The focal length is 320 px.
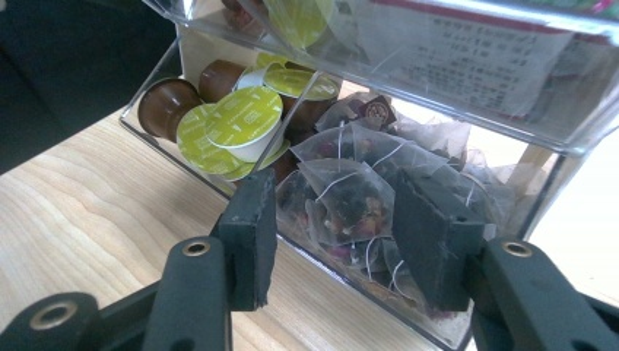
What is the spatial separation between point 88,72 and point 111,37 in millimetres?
122

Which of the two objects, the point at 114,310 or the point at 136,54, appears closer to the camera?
the point at 114,310

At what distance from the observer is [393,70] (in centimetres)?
13.7

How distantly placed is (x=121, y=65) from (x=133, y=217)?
35.30 inches

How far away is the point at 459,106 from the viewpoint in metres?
0.128

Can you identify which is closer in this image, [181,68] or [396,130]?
[396,130]

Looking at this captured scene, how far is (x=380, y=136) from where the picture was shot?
18.7 cm

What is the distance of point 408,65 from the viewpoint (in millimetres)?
127

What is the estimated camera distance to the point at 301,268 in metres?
0.230

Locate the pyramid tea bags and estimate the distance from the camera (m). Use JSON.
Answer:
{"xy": [351, 193], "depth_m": 0.174}

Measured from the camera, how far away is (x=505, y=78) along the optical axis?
0.104 metres

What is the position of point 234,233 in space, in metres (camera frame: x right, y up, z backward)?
(-0.017, -0.013, -0.073)

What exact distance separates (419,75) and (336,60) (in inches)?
2.05

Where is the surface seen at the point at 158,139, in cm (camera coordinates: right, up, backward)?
(-11.0, 2.6, -23.1)

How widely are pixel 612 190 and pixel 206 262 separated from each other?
0.332 m

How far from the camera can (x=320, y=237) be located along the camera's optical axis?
0.585ft

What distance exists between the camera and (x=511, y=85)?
0.344 feet

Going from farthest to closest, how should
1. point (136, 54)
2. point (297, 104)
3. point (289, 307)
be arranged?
point (136, 54) > point (289, 307) > point (297, 104)
